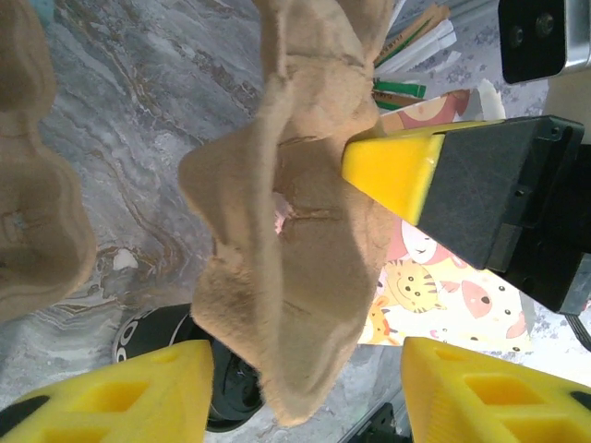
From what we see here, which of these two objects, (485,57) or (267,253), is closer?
(267,253)

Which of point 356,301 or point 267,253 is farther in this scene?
point 356,301

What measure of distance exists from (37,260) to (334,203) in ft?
0.704

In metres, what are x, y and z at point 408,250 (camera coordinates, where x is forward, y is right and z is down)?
(0.289, 0.087, 0.023)

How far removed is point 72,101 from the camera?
0.287 metres

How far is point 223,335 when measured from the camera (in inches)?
4.29

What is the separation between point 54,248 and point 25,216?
31mm

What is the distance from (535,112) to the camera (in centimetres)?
68.7

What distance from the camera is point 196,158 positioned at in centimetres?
10.3

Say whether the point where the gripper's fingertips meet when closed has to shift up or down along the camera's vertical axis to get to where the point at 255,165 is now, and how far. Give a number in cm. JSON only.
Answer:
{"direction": "up", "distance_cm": 4.7}

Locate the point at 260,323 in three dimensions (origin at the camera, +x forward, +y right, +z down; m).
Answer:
(0.081, -0.009, 0.023)

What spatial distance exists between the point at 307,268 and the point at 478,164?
0.079 metres

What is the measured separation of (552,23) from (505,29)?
2.6 centimetres

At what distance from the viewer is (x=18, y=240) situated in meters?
0.242

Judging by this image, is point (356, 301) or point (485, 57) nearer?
point (356, 301)

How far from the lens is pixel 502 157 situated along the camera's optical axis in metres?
0.131

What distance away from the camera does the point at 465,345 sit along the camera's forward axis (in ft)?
0.981

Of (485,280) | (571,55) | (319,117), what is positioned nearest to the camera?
(319,117)

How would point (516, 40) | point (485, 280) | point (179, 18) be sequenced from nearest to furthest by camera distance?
point (516, 40) → point (485, 280) → point (179, 18)

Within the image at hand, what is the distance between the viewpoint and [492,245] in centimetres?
14.0

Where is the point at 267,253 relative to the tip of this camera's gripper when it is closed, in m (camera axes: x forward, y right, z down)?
(-0.015, -0.008, -0.028)

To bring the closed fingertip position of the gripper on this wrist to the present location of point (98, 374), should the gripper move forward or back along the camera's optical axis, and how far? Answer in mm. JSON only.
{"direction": "back", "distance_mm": 21}

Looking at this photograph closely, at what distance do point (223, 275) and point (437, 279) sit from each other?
0.732 feet

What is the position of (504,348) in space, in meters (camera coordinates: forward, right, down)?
(0.281, 0.160, 0.099)

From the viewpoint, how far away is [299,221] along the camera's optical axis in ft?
0.530

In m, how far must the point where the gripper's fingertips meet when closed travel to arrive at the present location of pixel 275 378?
0.010

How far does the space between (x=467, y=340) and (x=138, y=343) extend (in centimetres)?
25.6
